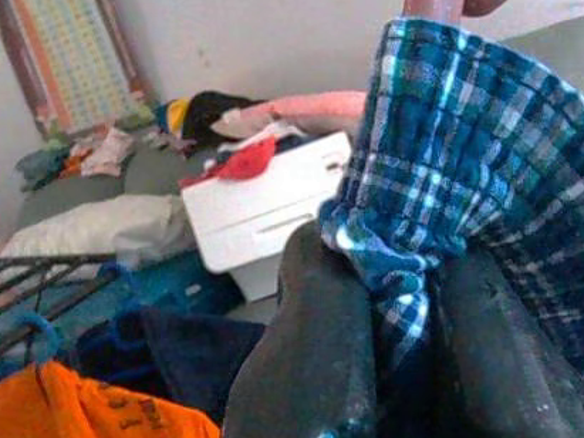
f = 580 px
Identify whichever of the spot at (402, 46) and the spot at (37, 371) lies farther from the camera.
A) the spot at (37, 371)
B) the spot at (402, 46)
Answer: A)
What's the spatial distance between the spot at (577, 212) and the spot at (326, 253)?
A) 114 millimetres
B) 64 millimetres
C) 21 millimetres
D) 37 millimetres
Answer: D)
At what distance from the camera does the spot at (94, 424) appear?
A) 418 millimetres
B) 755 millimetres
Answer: B)
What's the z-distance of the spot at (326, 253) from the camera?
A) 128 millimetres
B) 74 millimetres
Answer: B)
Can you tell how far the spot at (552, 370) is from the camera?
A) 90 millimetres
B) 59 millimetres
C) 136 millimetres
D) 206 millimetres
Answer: B)
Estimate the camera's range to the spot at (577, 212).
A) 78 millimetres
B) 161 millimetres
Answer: A)
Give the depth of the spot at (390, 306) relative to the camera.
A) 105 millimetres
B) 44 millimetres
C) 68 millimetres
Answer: C)
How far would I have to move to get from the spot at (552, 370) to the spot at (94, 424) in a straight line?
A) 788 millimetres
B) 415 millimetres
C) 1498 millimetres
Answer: A)
